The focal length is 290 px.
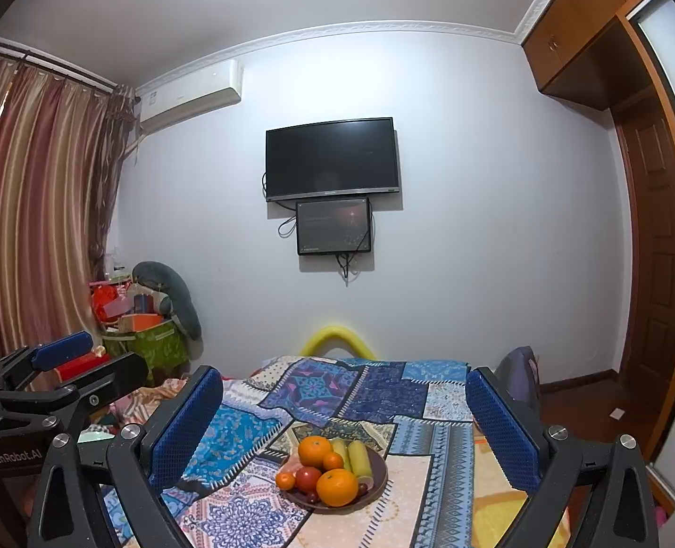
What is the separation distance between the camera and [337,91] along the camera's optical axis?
1500mm

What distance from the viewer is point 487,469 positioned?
0.392m

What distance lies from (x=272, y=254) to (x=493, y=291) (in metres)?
1.259

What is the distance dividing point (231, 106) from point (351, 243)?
48.33 inches

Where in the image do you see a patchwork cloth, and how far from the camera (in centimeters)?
[351,533], 29.7 centimeters

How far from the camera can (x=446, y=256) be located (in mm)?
1488

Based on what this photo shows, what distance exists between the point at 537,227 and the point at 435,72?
3.654 ft

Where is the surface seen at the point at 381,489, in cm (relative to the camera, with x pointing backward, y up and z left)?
(-39.1, -36.2, -7.4)

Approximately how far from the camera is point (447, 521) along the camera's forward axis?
0.971 feet

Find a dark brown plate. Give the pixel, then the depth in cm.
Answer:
(379, 486), 38.5 cm

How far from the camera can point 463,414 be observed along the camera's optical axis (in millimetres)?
589

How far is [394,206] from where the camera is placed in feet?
4.962

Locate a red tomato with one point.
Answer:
[308, 478]

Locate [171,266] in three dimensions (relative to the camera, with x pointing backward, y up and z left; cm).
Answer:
(-172.4, 5.9, 110.5)

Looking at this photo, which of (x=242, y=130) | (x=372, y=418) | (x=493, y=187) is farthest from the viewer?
(x=242, y=130)

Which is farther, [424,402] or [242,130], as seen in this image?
[242,130]

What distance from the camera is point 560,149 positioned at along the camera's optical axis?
132.0 cm

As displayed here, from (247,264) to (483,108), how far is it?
1.693 meters

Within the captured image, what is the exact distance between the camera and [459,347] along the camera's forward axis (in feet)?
4.963

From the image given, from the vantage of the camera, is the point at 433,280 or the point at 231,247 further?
the point at 231,247
